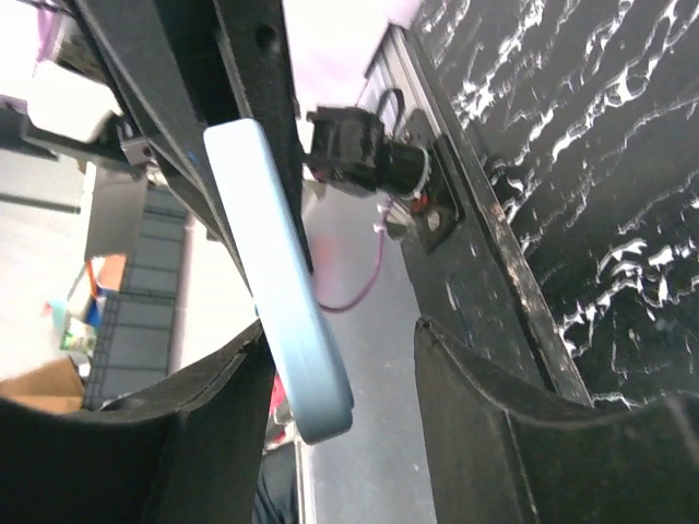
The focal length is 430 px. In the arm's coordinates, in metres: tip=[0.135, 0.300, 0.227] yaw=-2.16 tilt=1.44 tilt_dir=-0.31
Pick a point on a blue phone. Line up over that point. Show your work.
Blue phone: pixel (301, 343)
Going straight down, the gripper lands at: (694, 369)
Gap right in the image ≈ 0.051 m, after correcting for the viewing angle (in raw pixels, the point is left of the landing spot)
Gap up in the image ≈ -0.022 m, after correcting for the viewing angle (in raw pixels, the point is above the landing spot)
Image right, in the arm's axes = (cos(yaw), sin(yaw)) = (cos(-2.16), sin(-2.16)) = (-0.556, -0.831)
Image up, in the arm's axes = (-sin(yaw), cos(yaw)) = (0.831, -0.556)
Move = gap right × image right + gap up × image up = 0.051 × (-0.556, -0.831) + (-0.022) × (0.831, -0.556) = (-0.047, -0.030) m
New position = tip + move = (0.135, 0.300) + (-0.047, -0.030) = (0.088, 0.270) m
Distance to move = √((-0.047)² + (-0.030)²) = 0.056 m
Already lined up (within 0.02 m)? 0.056 ≥ 0.02, so no
